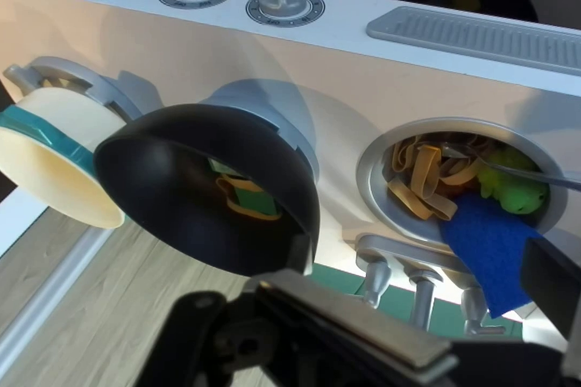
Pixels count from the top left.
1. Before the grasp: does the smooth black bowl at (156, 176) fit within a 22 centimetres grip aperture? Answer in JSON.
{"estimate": true}
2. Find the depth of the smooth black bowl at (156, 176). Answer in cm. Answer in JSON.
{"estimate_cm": 31.3}
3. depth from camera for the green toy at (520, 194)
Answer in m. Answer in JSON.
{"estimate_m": 0.302}
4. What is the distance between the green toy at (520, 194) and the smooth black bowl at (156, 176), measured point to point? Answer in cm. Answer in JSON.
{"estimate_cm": 28.4}
